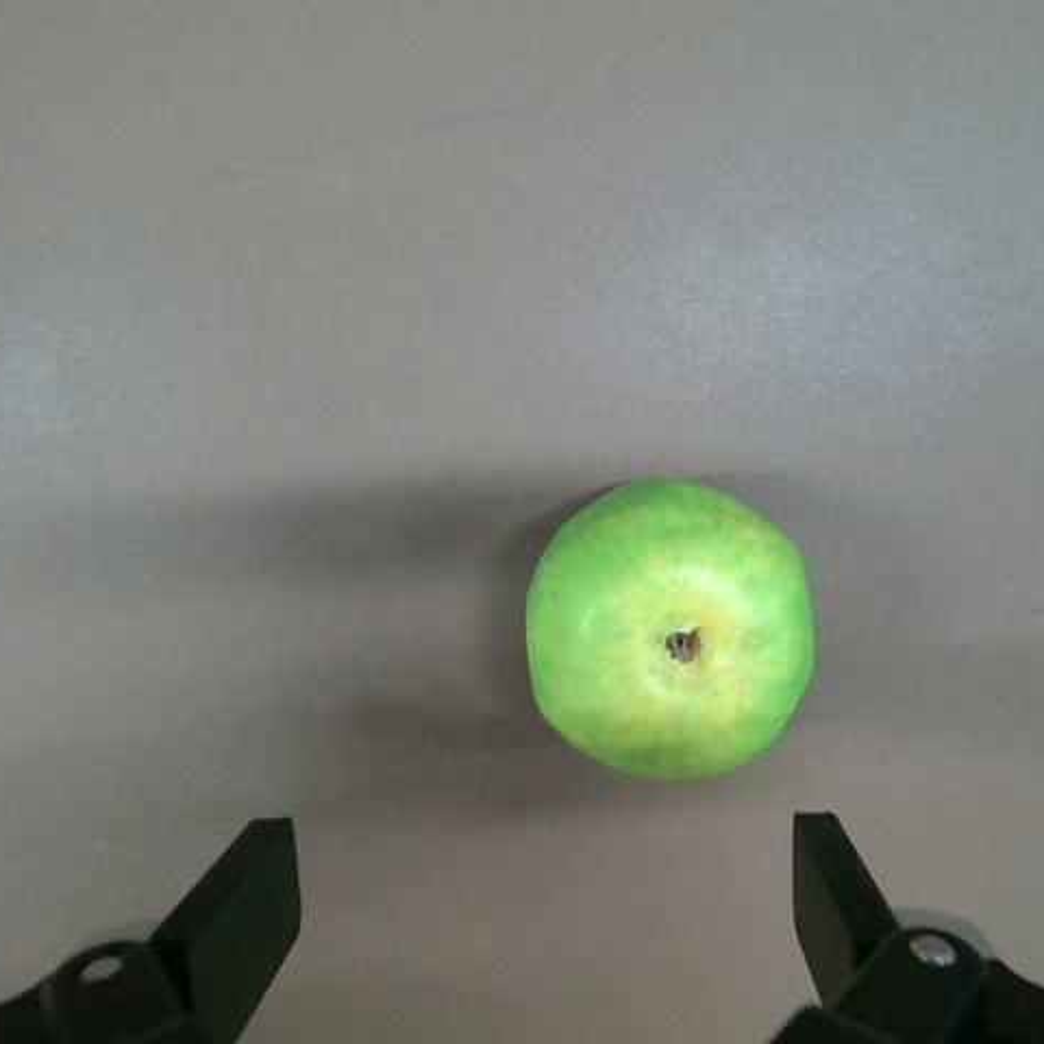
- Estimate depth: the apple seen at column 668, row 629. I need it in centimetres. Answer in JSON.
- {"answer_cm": 19.9}
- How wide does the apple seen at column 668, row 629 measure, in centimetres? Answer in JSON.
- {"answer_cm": 7.1}
